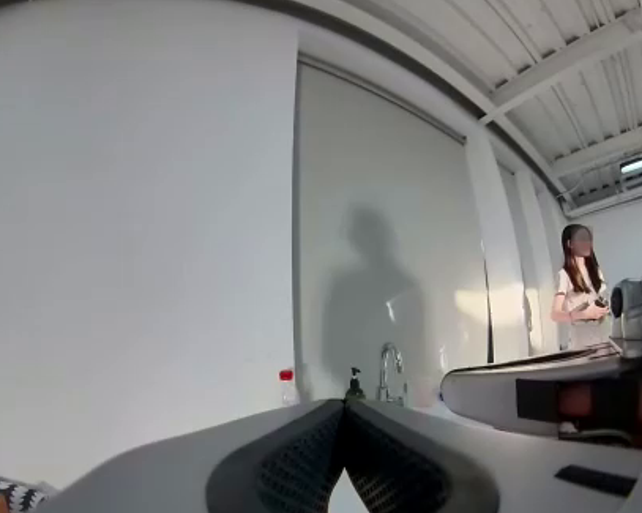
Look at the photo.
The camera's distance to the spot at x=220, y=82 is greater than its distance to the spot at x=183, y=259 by 188 mm.
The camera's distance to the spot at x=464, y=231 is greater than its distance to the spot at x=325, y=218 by 544 mm.
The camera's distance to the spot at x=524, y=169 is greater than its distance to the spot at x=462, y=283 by 900 mm.
